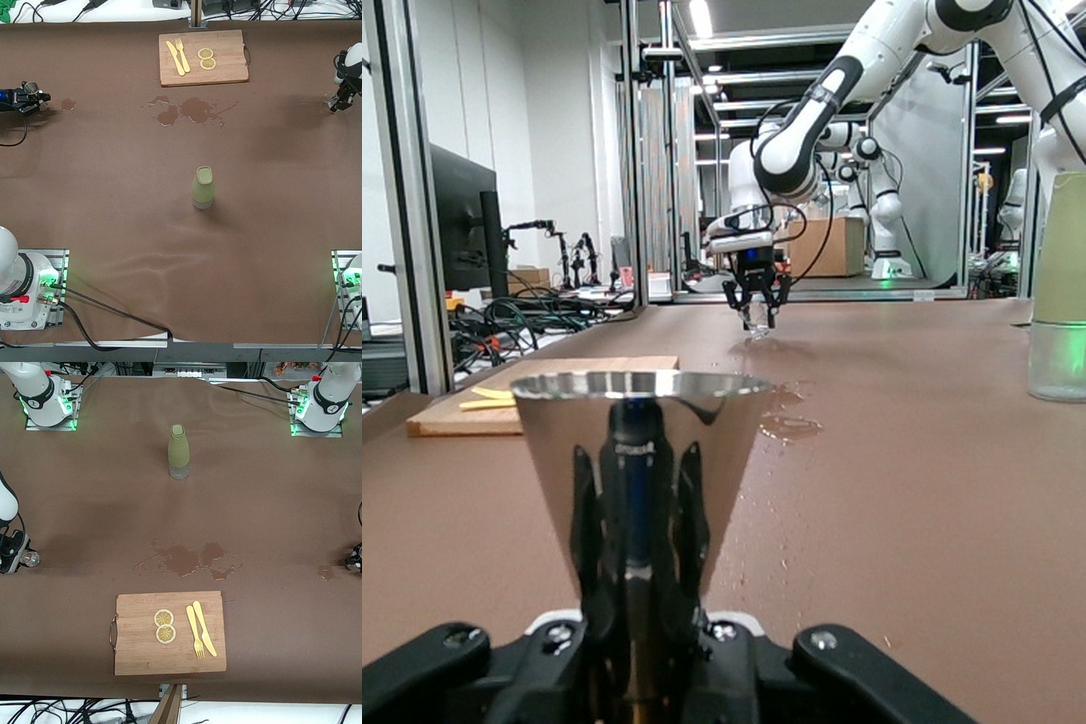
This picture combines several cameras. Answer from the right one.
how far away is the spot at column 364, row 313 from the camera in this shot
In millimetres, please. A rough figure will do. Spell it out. Eight hundred thirty-two millimetres
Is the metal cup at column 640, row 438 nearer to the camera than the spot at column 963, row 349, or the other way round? The metal cup at column 640, row 438
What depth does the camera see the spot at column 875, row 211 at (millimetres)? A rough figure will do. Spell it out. Two thousand nine hundred ninety-six millimetres
